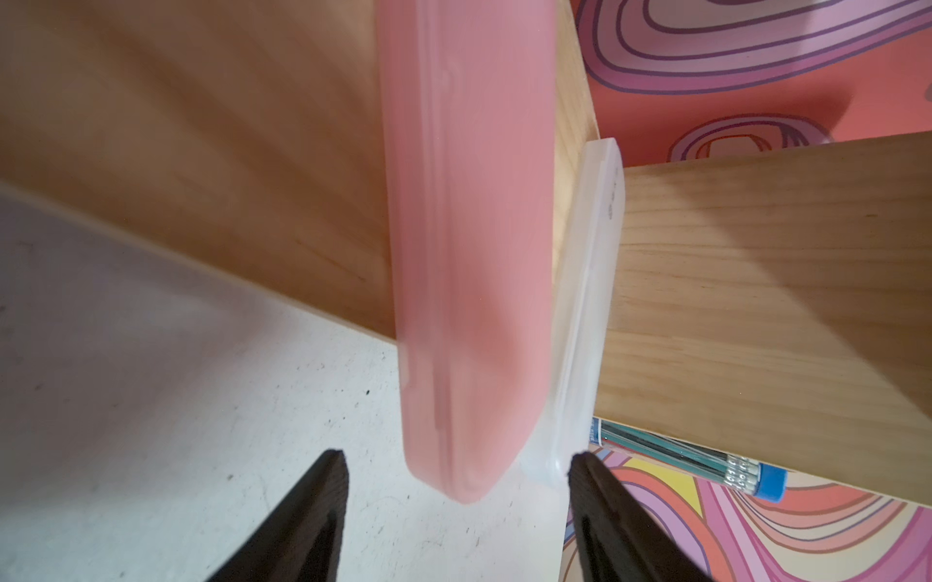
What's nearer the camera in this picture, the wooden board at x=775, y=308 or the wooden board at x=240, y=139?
That's the wooden board at x=240, y=139.
